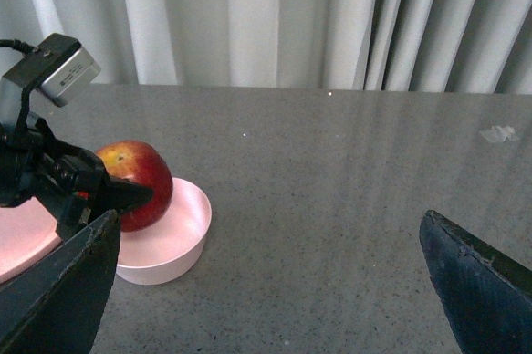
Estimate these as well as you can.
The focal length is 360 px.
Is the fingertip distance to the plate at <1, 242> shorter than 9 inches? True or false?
false

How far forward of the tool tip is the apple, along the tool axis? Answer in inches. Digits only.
8.4

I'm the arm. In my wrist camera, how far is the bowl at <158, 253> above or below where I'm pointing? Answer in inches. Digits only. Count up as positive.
-9.0

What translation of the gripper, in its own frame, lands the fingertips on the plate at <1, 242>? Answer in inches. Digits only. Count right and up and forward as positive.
-10.8, -9.1, 8.4

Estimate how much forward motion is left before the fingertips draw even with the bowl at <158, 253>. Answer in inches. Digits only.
7.7

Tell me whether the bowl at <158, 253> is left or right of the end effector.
left

